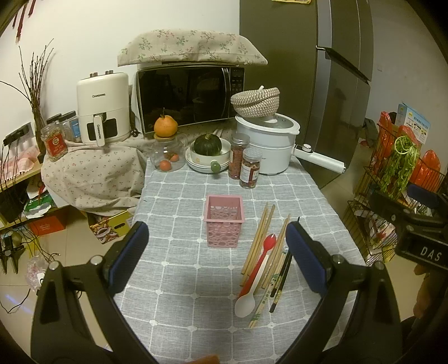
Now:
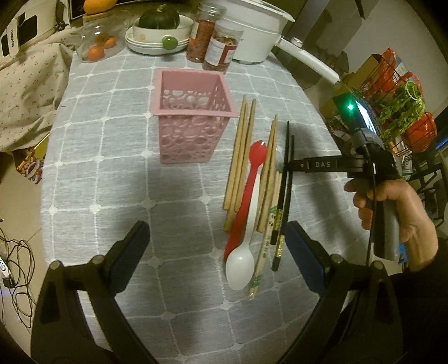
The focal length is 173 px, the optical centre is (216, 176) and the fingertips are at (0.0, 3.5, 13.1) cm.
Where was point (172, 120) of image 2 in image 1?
[213, 224]
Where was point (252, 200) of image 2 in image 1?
[260, 269]
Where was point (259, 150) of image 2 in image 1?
[270, 240]
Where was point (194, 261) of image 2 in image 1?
[218, 299]
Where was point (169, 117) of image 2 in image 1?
[211, 222]
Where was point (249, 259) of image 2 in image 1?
[252, 302]
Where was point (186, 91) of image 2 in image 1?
[223, 206]
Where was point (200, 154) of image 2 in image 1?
[230, 242]
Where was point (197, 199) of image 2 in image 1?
[226, 267]
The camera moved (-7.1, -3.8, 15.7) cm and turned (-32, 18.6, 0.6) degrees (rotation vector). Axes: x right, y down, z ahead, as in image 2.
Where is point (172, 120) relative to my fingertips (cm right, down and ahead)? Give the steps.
In image 1: (213, 224)
Lens distortion: too large to triangulate
Depth ≈ 14.8 cm
Right of the camera ≈ -4.0 cm
Down from the camera ≈ -5.1 cm
Offset = (right, down, depth) − fingertips = (-4.0, -5.1, 14.8) − (0.0, 3.5, 13.1) = (-4.0, -8.6, 1.7) cm
If I closed now, would that point be between the fingertips? no
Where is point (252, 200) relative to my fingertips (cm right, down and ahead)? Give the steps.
In image 1: (260, 269)
Lens distortion: too large to triangulate
Depth ≈ 22.4 cm
Right of the camera = (x − centre x) × depth ÷ focal length = (252 − 216) × 22.4 ÷ 173 = 4.7 cm
Down from the camera = (y − centre y) × depth ÷ focal length = (200 − 176) × 22.4 ÷ 173 = 3.1 cm
Offset = (right, down, depth) − fingertips = (4.7, 3.1, 22.4) − (0.0, 3.5, 13.1) = (4.7, -0.4, 9.3) cm
If I closed now, would that point be between the fingertips? no
